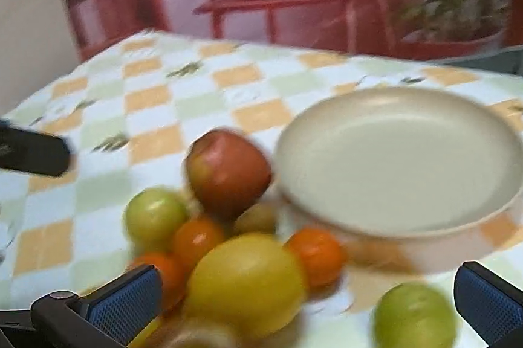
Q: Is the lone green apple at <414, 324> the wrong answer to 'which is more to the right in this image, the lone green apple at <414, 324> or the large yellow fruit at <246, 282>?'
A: No.
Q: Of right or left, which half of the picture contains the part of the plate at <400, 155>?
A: Right.
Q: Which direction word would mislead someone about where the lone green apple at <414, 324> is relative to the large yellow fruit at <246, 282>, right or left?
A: Left.
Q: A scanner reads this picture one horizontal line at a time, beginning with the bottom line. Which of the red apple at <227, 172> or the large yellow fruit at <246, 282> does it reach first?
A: The large yellow fruit.
